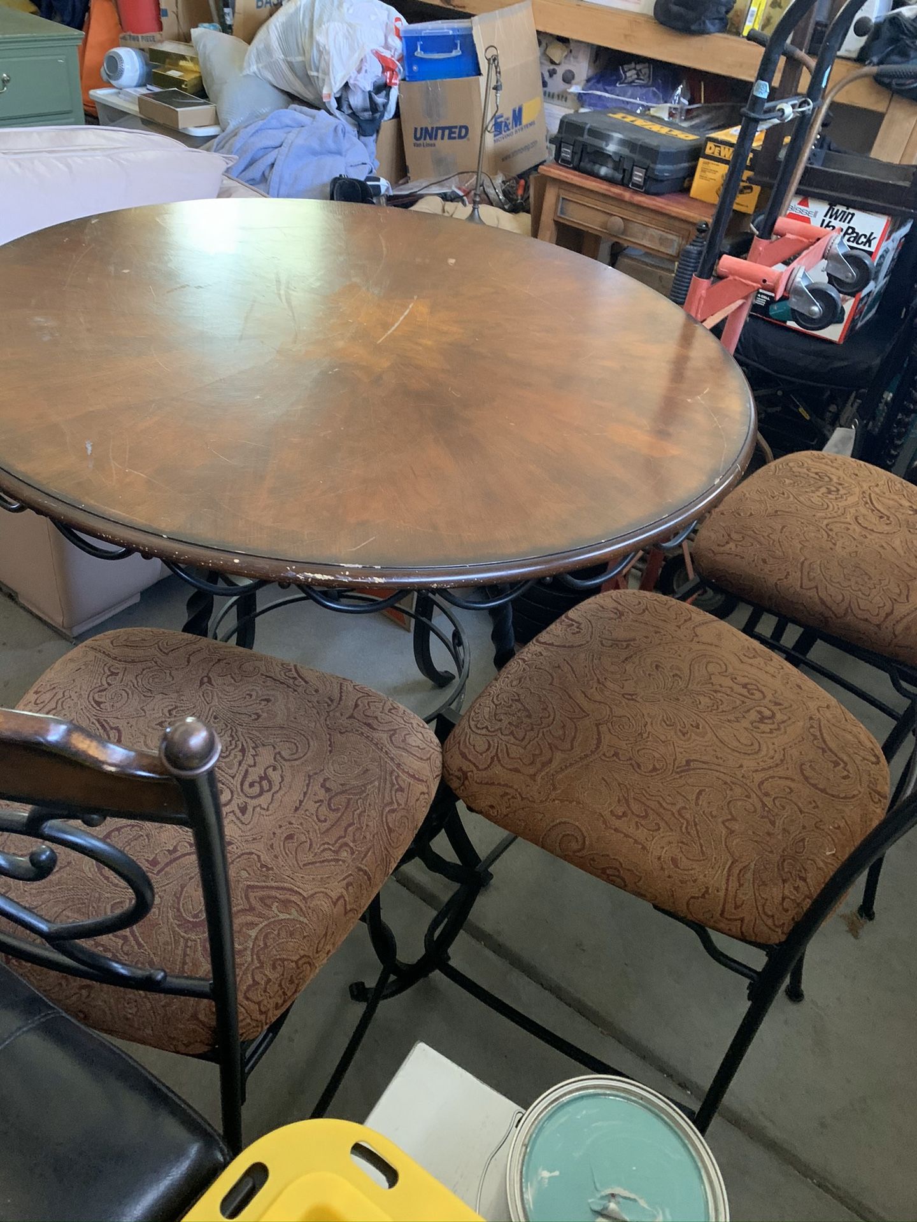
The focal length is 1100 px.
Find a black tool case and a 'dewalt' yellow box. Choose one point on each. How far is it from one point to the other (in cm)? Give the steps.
Black tool case: pixel (628, 149), depth ≈ 253.0 cm
'dewalt' yellow box: pixel (718, 170), depth ≈ 251.0 cm
Difference across the image ≈ 20.9 cm
Depth difference = 253.0 - 251.0 = 2.0 cm
Distance = √(difference across the image² + depth difference²) = √(20.9² + 2.0²) = 21.0 cm
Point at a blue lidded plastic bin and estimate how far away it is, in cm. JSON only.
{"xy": [439, 50], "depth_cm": 311.2}
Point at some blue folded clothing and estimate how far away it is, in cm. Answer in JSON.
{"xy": [296, 153], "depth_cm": 292.0}
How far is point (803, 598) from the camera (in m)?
1.800
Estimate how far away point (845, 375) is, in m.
2.430
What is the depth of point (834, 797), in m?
1.466
